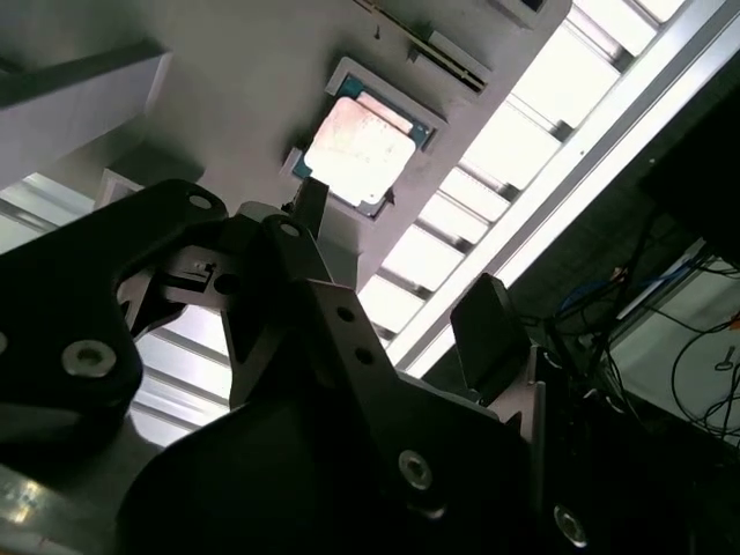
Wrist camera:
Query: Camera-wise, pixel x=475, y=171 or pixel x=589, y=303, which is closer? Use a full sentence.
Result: Comparing pixel x=475, y=171 with pixel x=589, y=303, the nearer to the camera is pixel x=475, y=171.
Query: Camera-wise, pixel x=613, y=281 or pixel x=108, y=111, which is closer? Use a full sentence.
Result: Comparing pixel x=613, y=281 with pixel x=108, y=111, the nearer to the camera is pixel x=108, y=111.
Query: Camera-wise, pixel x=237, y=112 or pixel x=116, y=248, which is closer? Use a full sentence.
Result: Comparing pixel x=237, y=112 with pixel x=116, y=248, the nearer to the camera is pixel x=116, y=248.
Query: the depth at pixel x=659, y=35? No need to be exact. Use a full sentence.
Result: The distance from the camera to pixel x=659, y=35 comes out to 207 millimetres.
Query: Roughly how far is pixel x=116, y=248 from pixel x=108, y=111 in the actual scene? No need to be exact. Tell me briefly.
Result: Straight-line distance, pixel x=116, y=248 to pixel x=108, y=111: 124 millimetres.
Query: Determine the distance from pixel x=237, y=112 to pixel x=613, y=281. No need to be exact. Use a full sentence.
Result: A straight line from pixel x=237, y=112 to pixel x=613, y=281 would be 1130 millimetres long.
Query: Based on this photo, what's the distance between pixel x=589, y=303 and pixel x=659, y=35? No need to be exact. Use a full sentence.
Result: The 3D distance between pixel x=589, y=303 and pixel x=659, y=35 comes to 1098 millimetres.
